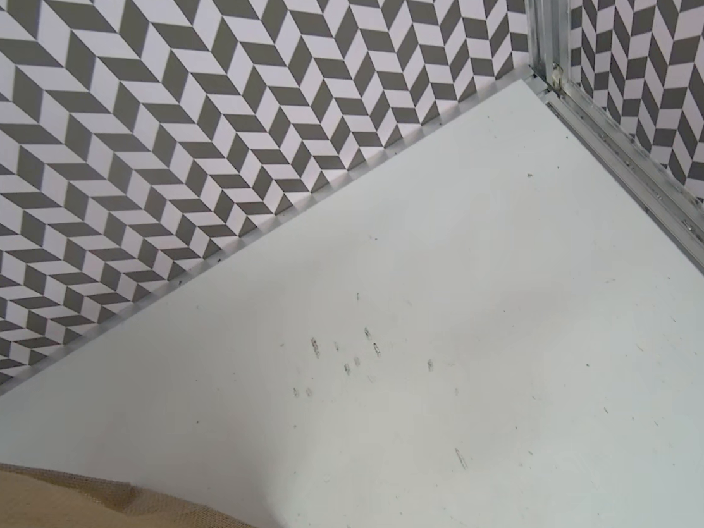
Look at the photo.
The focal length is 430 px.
camera-to-point (167, 296) distance: 512 millimeters
3D distance between point (388, 515) and point (129, 482): 226 millimeters
point (313, 403)–point (167, 296) distance: 242 millimeters
point (567, 403) z distance from camera: 288 millimeters
which farther point (388, 515) or point (313, 403): Point (313, 403)
camera proximity point (129, 482) vs point (464, 185): Point (129, 482)
sensor-to-point (549, 53) distance: 469 millimeters
